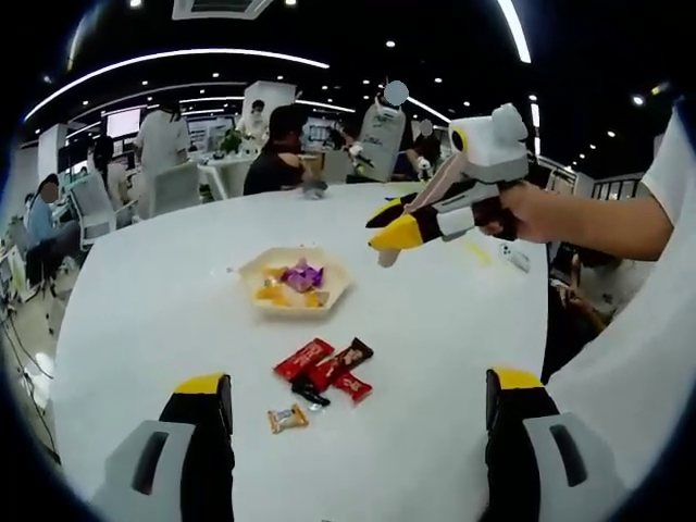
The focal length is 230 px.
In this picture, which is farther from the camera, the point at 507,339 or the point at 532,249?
the point at 532,249

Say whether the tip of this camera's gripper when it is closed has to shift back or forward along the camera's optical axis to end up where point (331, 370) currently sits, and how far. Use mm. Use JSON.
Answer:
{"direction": "forward", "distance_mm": 147}

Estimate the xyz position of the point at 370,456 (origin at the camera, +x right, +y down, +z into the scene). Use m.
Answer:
(0.017, 0.204, 0.186)

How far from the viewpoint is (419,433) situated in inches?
8.38

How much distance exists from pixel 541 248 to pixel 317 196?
115.5 centimetres

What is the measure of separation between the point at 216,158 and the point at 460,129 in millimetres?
3283

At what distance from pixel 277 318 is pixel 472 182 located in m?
0.33

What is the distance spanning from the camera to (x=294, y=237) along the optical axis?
612mm

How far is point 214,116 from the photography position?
4.21 metres

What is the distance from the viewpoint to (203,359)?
25.5 centimetres

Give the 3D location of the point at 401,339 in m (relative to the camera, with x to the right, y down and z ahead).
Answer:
(0.075, 0.115, 0.347)

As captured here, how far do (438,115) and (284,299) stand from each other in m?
6.17

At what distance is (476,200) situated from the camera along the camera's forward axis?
0.588 feet

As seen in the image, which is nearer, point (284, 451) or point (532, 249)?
point (284, 451)

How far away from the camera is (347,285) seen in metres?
0.42

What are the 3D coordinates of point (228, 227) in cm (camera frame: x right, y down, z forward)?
(-38.3, -11.9, 62.4)

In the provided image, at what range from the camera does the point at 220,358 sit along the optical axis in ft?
0.87

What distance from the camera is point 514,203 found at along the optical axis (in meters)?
0.18

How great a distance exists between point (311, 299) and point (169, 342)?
0.838ft

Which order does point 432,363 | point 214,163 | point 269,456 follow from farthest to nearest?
1. point 214,163
2. point 432,363
3. point 269,456

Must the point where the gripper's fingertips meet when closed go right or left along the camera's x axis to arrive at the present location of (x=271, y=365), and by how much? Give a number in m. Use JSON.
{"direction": "left", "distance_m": 0.108}

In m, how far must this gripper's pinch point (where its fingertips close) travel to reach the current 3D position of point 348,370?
0.18

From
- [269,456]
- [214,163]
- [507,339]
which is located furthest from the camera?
[214,163]

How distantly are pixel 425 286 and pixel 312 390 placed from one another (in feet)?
1.09

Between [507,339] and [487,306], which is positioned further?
[487,306]

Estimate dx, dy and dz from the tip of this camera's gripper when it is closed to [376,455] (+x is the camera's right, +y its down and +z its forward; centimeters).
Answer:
(2.7, 15.3, 6.3)

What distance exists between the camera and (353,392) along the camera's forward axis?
249mm
